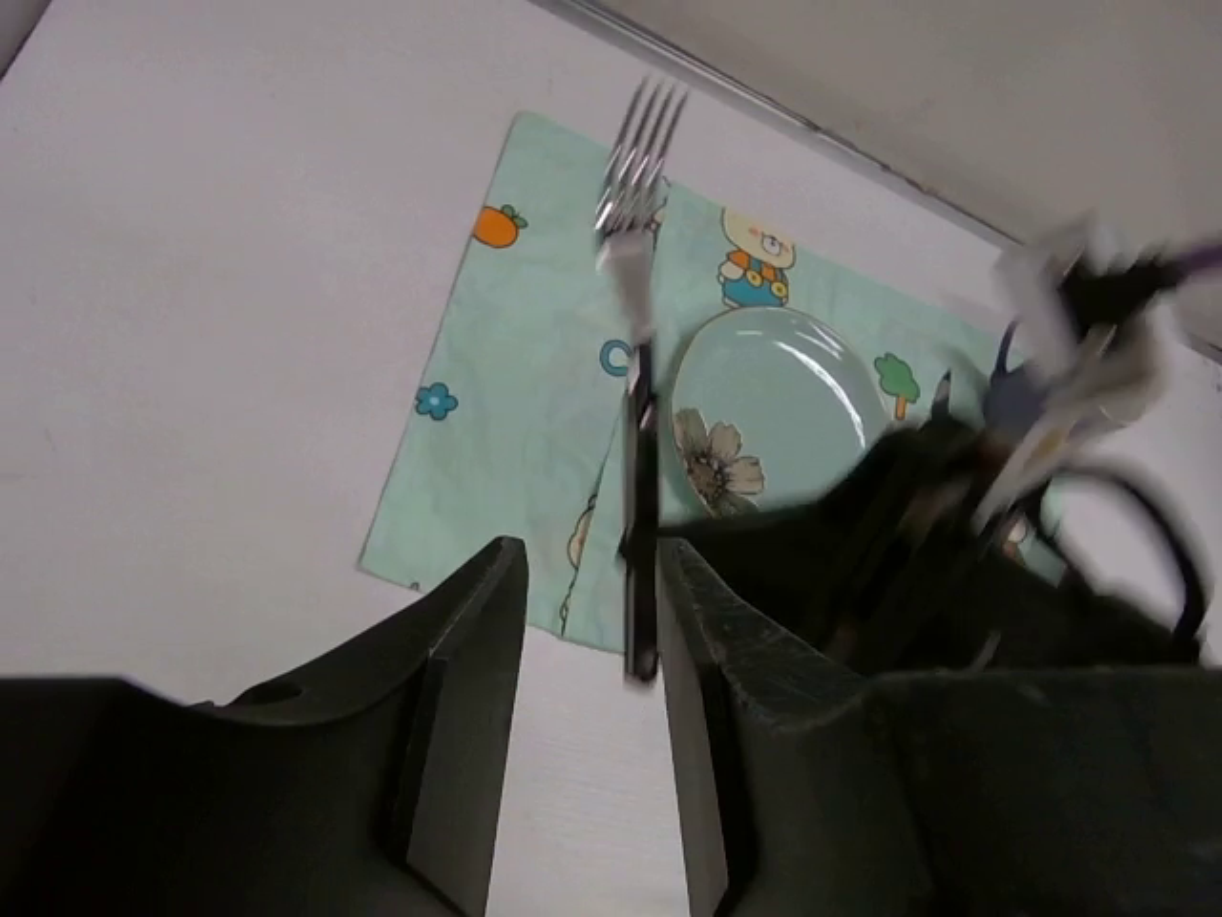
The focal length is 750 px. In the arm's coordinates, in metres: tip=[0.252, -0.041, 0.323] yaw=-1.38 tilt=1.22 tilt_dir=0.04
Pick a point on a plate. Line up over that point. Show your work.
Plate: pixel (774, 405)
Spot straight below the gripper: (399, 650)
Offset right in the picture ≈ 0.263 m
Offset up in the picture ≈ 0.186 m
Picture right, in the arm's axes = (cos(yaw), sin(yaw)) = (cos(-1.38), sin(-1.38)) = (0.190, -0.982)
Picture up, in the arm's axes = (-sin(yaw), cos(yaw)) = (0.982, 0.190)
Move = offset right · picture right + offset up · picture up = 0.263 · (0.190, -0.982) + 0.186 · (0.982, 0.190) = (0.233, -0.223) m
Goal = tip + move = (0.252, -0.041) + (0.233, -0.223) = (0.485, -0.264) m
Distance to move = √(0.233² + (-0.223)²) = 0.323 m
Lined up already (within 0.02 m)? 0.323 ≥ 0.02, so no
